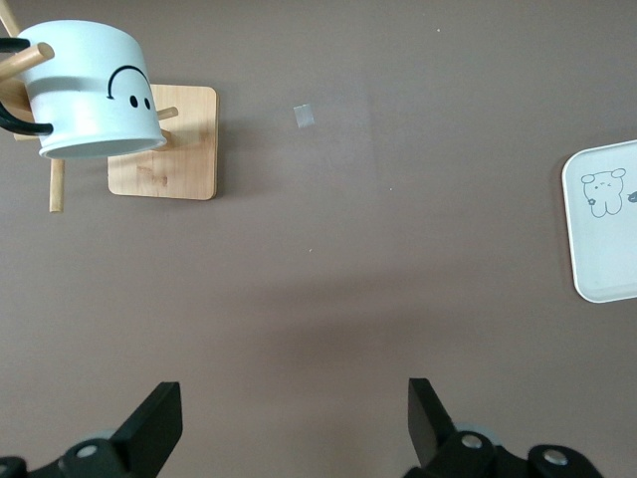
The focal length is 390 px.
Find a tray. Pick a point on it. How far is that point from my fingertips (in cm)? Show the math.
Where the fingertips would meet: at (297, 389), depth ~ 16.4 cm
Tray: at (600, 174), depth ~ 53.0 cm
Forward = object depth - fingertip depth = 53.0 - 16.4 = 36.6 cm
Right of the fingertips ~ 39.7 cm
Down from the fingertips ~ -15.7 cm
Distance = sqrt(forward**2 + right**2 + down**2) = sqrt(36.6**2 + 39.7**2 + (-15.7)**2) = 56.2 cm
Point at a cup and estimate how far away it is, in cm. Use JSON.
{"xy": [92, 102], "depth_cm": 28.2}
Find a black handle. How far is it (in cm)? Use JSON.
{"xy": [38, 128], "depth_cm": 27.3}
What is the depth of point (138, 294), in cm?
59.8
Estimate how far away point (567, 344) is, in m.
0.565
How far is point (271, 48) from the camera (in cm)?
54.0
